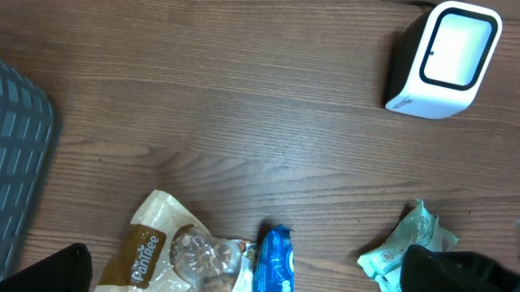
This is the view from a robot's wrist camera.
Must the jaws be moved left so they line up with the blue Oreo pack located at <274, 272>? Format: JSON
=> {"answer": false}
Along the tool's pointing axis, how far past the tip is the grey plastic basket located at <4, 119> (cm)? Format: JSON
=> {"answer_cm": 18.6}
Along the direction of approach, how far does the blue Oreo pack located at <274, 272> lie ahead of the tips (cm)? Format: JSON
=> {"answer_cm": 18.3}
